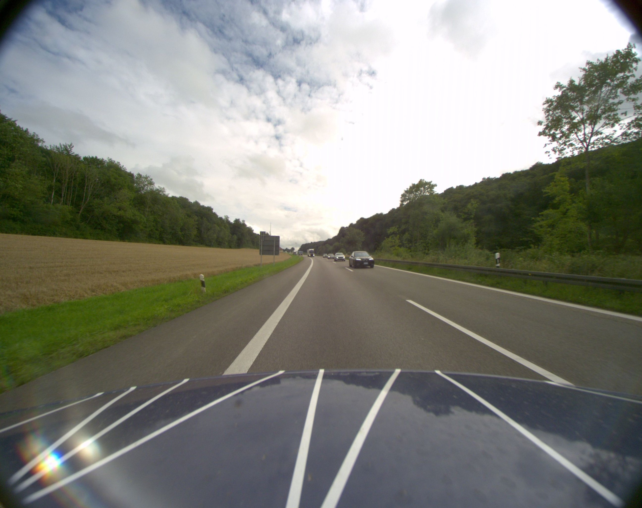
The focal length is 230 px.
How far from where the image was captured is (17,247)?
21.9m

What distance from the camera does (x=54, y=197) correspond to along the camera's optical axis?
54951 millimetres

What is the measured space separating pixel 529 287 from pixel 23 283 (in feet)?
66.8

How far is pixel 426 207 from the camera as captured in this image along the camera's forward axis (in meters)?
49.7

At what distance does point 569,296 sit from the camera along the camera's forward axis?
6.59m

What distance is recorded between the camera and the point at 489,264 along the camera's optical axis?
1213 centimetres

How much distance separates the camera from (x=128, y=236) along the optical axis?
73683mm

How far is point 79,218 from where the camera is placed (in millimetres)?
58940

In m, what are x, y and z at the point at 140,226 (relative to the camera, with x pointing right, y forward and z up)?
(-58.91, 72.92, 9.60)

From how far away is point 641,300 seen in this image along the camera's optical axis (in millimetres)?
5133

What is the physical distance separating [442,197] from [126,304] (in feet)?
183

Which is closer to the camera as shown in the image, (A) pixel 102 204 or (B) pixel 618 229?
(B) pixel 618 229

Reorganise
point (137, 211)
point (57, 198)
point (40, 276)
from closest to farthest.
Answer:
point (40, 276) → point (57, 198) → point (137, 211)

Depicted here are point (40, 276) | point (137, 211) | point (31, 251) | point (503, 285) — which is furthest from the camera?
point (137, 211)

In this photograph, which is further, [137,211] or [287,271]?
[137,211]

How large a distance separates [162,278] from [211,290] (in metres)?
6.52

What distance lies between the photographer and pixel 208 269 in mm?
20794

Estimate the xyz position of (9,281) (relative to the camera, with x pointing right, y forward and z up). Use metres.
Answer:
(-13.25, 9.54, -1.07)

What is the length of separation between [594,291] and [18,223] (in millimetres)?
79502

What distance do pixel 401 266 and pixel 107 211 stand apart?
87196 mm

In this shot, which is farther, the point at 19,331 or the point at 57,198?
the point at 57,198

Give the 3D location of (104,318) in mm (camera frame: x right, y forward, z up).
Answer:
(-6257, 6484, -1767)

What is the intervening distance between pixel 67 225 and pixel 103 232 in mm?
8098
